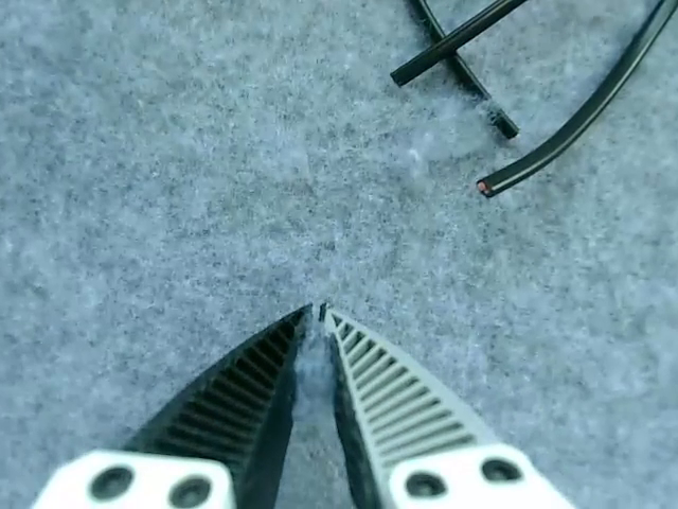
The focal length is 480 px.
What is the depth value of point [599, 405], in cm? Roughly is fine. Point [599, 405] sits about 13 cm away.
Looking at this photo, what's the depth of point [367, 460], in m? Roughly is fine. I'd estimate 0.08 m.
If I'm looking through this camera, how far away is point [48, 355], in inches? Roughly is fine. Roughly 5 in from the viewpoint.
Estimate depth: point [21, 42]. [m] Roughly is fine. Somewhere near 0.15 m.
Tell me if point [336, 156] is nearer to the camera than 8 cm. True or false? false
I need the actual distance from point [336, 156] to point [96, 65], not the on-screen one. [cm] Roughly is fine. Best guess: 8 cm.
